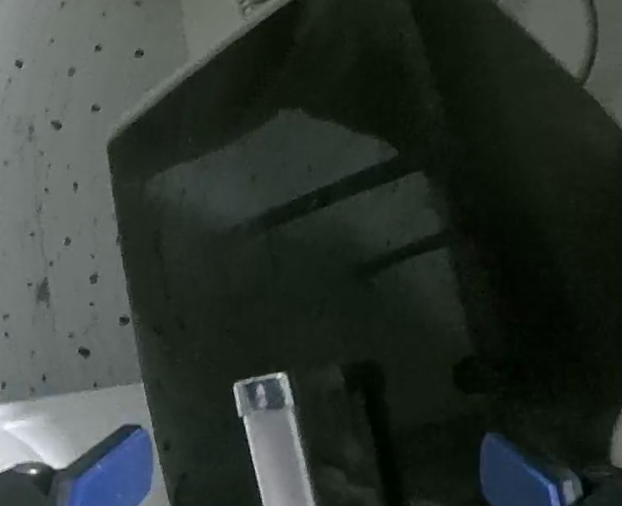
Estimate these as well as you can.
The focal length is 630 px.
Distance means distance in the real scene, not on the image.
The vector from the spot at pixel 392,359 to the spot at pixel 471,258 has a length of 4.5 cm.
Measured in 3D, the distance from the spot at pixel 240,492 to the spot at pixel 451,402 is 10.6 cm.
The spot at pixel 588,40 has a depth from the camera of 57.3 cm.
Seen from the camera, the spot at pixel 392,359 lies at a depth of 21.2 cm.
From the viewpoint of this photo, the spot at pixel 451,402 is 19.6 cm away.
